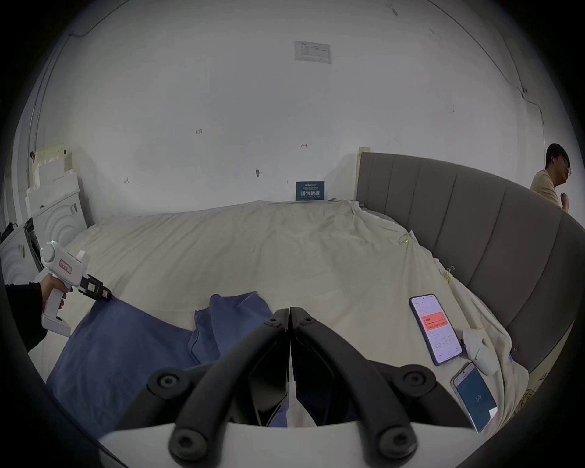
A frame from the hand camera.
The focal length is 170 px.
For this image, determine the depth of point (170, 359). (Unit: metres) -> 0.195 metres.
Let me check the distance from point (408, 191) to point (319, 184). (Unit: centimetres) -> 58.0 centimetres.
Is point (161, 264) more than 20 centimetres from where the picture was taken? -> Yes.
